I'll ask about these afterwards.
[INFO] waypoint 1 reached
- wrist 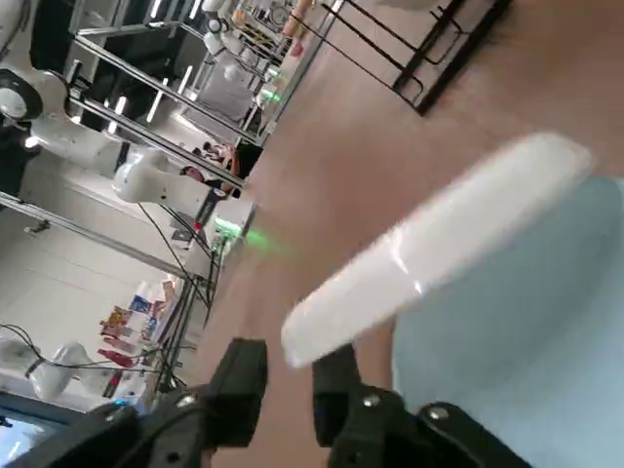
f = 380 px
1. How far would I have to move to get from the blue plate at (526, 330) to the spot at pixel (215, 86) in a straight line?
Roughly 269.9 inches in a straight line.
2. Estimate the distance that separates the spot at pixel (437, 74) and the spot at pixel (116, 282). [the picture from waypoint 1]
Close to 212.0 inches.
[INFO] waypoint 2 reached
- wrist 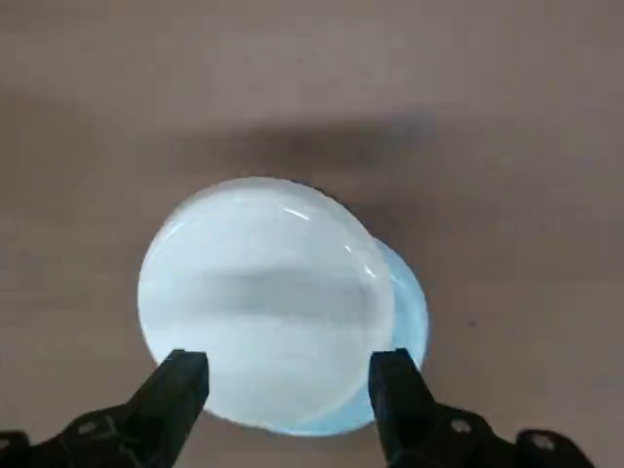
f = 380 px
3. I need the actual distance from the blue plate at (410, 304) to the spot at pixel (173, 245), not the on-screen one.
6.4 inches
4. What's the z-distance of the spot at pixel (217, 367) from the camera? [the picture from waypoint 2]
Roughly 10.1 inches.
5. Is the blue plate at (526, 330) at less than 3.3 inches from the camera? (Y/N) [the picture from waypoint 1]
N
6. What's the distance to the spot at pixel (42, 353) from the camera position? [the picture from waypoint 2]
I'd estimate 12.3 inches.
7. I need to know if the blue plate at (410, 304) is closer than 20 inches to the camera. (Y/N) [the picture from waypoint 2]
Y
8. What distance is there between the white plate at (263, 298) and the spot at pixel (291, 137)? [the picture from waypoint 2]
Best guess: 4.2 inches.
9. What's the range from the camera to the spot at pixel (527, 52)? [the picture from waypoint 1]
Maybe 12.3 inches.
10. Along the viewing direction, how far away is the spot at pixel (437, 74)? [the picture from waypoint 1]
Looks like 16.7 inches.
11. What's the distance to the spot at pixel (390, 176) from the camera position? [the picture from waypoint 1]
Close to 17.3 inches.
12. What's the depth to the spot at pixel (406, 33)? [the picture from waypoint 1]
The spot at pixel (406, 33) sits about 24.8 inches away.
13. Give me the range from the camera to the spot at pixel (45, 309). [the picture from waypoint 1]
171.2 inches from the camera.
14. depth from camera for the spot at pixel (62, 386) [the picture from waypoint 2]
About 12.7 inches from the camera.
